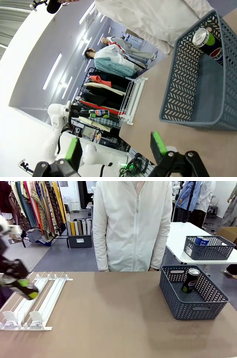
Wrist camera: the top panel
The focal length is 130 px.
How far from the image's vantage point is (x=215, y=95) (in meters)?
0.35

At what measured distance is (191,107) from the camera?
43.9 cm
